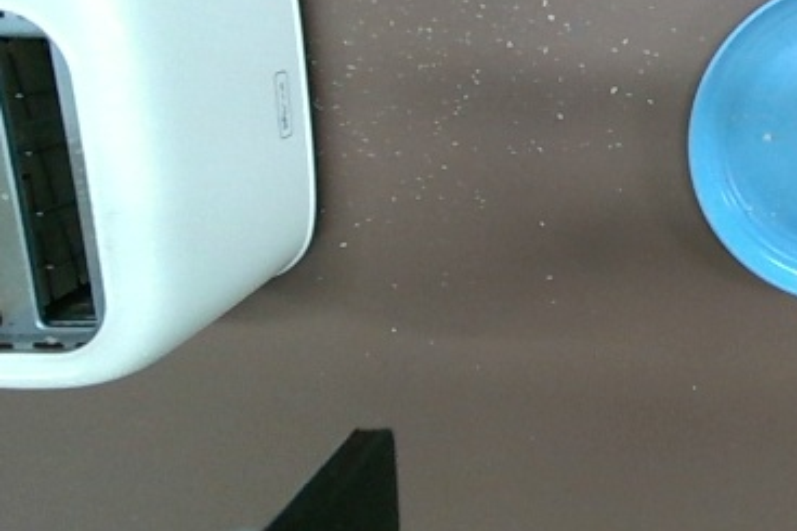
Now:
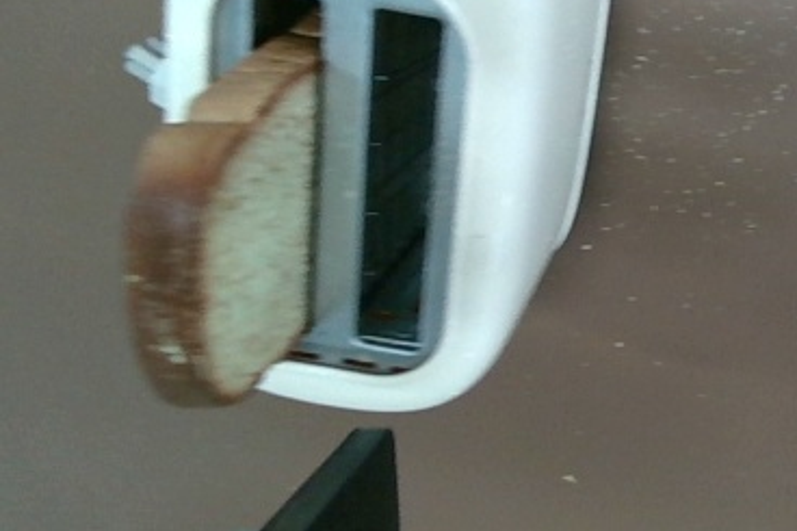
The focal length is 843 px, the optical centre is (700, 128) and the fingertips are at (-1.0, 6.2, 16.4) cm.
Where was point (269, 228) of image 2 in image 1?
out of view
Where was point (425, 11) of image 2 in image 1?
[31, 33]
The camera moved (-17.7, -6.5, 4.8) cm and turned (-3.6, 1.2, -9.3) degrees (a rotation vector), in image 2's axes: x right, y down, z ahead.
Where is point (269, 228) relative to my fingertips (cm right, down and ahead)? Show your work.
Same point in image 1: out of view, so can't triangulate
Estimated depth ≈ 26.7 cm
Right of the camera ≈ -13.8 cm
Down from the camera ≈ 3.2 cm
From the fingertips = (right, down, depth) - fingertips = (-13.8, 3.2, 26.7) - (-1.0, 6.2, 16.4) = (-12.8, -3.0, 10.3) cm
Between the fingers? no
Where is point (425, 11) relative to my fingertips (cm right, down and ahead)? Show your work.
Same point in image 1: (31, 33)
Lens distortion: small
Corrected for the turn = (31, 33) rotated by (3.6, -1.2, 9.3) degrees = (22, -135)
Disparity in x = 22 - 425 = -403 px
Pixels from centre = 22 - 700 = -678 px
Depth = (focal length · move right - pixels from centre · move ahead) / disparity = (843 · (-17.7) - (-678) · 4.8) / (-403) = (-14921.1 - (-3254.4)) / (-403) = -11666.7 / (-403) = 28.9 cm
Right of the camera = (x - centre x) · depth / focal length = (425 - 700) · 28.9 / 843 = -9.4 cm
Down from the camera = (y - centre y) · depth / focal length = (11 - 128) · 28.9 / 843 = -4.0 cm
From the fingertips = (right, down, depth) - fingertips = (-9.4, -4.0, 28.9) - (-1.0, 6.2, 16.4) = (-8.4, -10.2, 12.5) cm
Between the fingers? no
